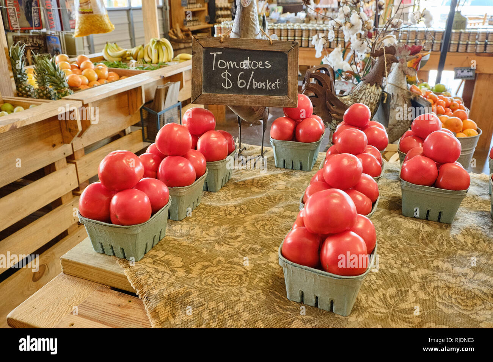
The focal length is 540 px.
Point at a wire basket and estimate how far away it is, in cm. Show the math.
Pixel: (158, 120)
Endpoints: (142, 129), (181, 106)
Apparent size = √((181 - 142)² + (129 - 106)²) = 45 px
True size ≈ 18.6 cm
Distance = focal length × true size / apparent size = 540 × 18.6 / 45 = 223.2 cm
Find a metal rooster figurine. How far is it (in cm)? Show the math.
Pixel: (358, 95)
Endpoints: (312, 103), (397, 60)
Apparent size = √((397 - 312)² + (103 - 60)²) = 95 px
True size ≈ 28.4 cm
Distance = focal length × true size / apparent size = 540 × 28.4 / 95 = 161.4 cm
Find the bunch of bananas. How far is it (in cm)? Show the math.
Pixel: (158, 51)
Endpoints: (137, 60), (172, 47)
Apparent size = √((172 - 137)² + (60 - 47)²) = 37 px
True size ≈ 17.1 cm
Distance = focal length × true size / apparent size = 540 × 17.1 / 37 = 249.6 cm
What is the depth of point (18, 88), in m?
1.803
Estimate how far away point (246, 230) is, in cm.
119.1
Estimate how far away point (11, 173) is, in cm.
157.1
